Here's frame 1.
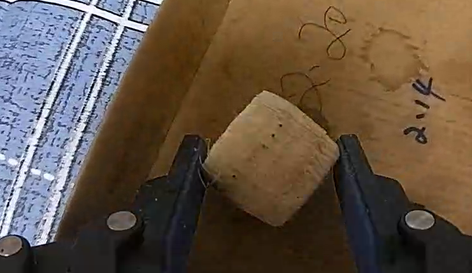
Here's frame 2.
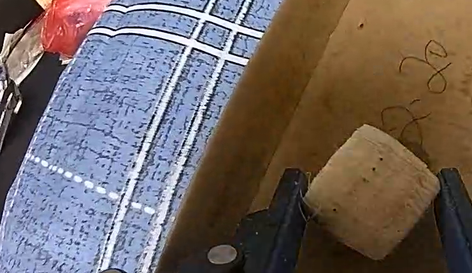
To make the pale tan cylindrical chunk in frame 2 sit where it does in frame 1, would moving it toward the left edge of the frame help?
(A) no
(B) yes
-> (B)
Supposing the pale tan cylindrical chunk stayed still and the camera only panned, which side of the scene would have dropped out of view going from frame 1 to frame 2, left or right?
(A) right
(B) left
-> (A)
